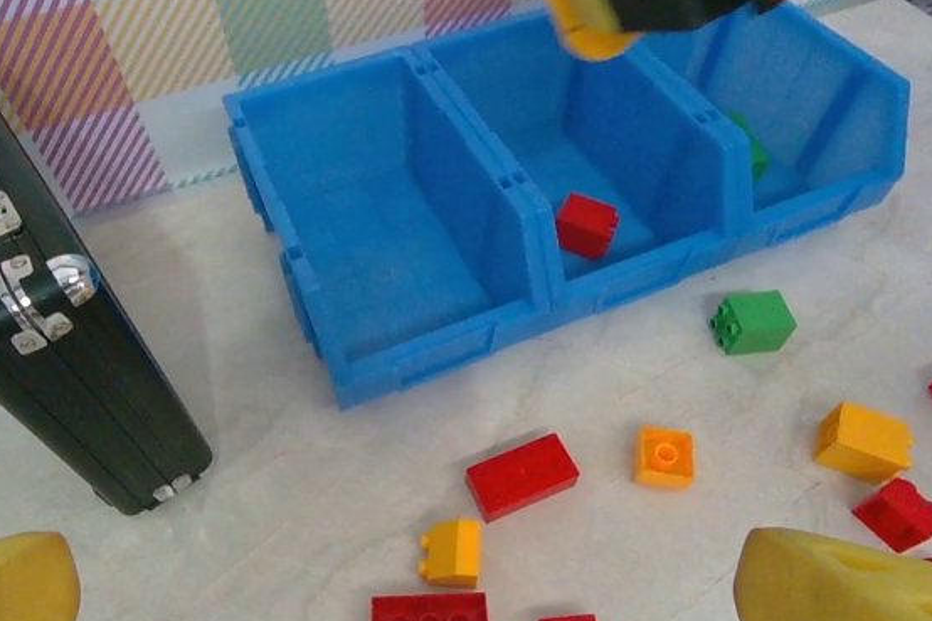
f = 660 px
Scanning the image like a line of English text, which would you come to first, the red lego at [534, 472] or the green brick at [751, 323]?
The red lego
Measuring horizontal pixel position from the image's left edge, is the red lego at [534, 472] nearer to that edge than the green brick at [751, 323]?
Yes
